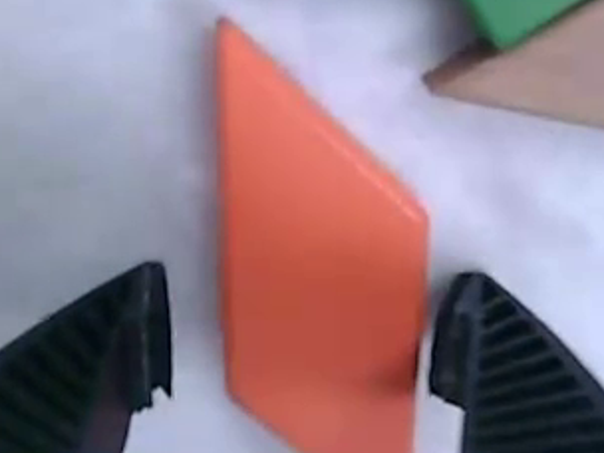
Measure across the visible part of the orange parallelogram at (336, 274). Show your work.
True size ≈ 2.4 cm
Edge pixels: (219, 276), (427, 273)
Size in pixels = √((427 - 219)² + (276 - 273)²) = 208 px
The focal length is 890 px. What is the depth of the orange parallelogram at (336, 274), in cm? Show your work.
Depth = focal length × true size / size in pixels = 890 × 2.4 / 208 = 10.3 cm
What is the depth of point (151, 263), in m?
0.110
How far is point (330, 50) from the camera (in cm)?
9.9
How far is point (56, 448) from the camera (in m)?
0.091
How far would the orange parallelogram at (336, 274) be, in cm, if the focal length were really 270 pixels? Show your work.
Depth = focal length × true size / size in pixels = 270 × 2.4 / 208 = 3.1 cm
